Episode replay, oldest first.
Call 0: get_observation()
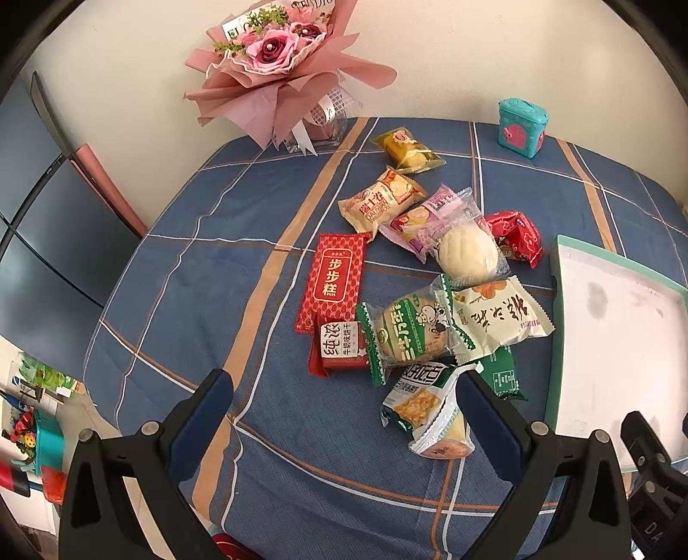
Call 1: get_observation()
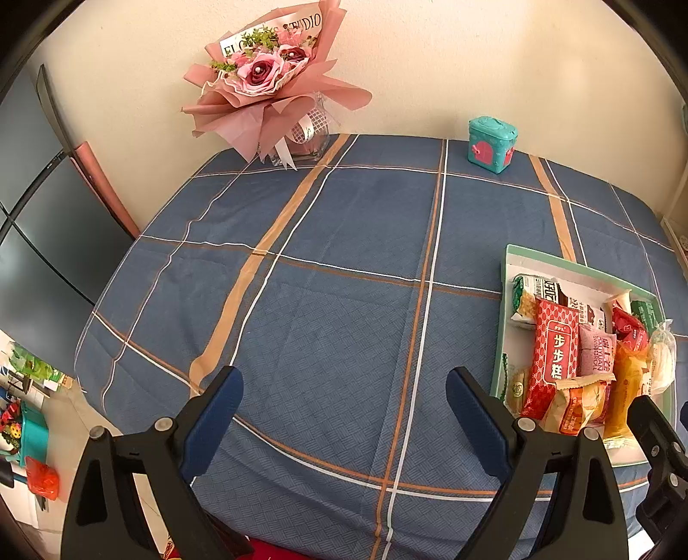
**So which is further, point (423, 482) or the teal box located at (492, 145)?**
That's the teal box located at (492, 145).

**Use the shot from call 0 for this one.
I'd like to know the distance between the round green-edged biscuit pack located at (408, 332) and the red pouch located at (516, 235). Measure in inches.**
They're about 6 inches apart.

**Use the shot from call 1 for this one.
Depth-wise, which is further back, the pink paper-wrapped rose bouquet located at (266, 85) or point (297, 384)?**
Probably the pink paper-wrapped rose bouquet located at (266, 85).

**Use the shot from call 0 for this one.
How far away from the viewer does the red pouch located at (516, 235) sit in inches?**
Estimated at 8 inches.

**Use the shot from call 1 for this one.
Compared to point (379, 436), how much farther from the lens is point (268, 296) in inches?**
It's 4 inches farther away.

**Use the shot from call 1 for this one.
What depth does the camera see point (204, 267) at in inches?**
Its depth is about 14 inches.

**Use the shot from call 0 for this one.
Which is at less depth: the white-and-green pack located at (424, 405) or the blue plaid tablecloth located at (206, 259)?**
That's the white-and-green pack.

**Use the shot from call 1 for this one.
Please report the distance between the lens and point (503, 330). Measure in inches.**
About 8 inches from the camera.

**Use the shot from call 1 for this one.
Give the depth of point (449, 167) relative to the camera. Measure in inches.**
About 16 inches.

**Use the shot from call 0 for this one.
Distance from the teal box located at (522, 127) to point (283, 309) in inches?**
About 18 inches.

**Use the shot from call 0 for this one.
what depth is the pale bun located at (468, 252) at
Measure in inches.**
Roughly 8 inches from the viewpoint.

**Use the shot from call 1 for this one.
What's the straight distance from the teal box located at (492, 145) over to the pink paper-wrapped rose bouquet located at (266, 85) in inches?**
It comes to 15 inches.

